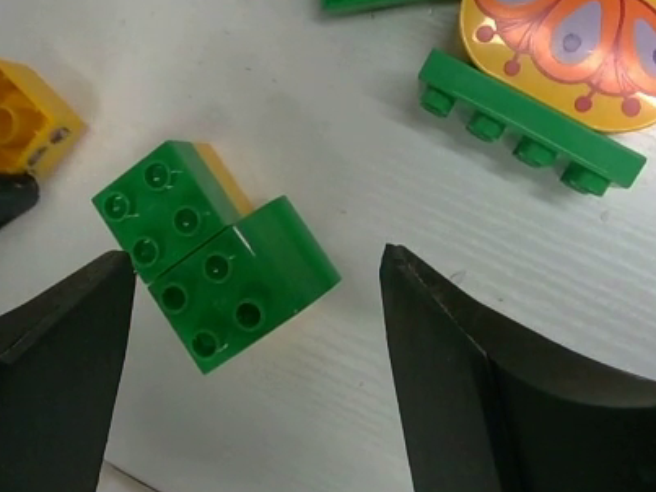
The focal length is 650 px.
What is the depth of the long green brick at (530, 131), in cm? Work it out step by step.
Actual size ≈ 6.2 cm
Opposite edges: (420, 74), (631, 184)
Size in the image = √((631 − 420)² + (184 − 74)²) = 238 px
Distance = focal length × actual size ÷ size in the image = 650 × 6.2 ÷ 238 = 16.9 cm
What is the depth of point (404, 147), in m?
0.21
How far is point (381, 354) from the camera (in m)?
0.21
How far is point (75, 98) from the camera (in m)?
0.24
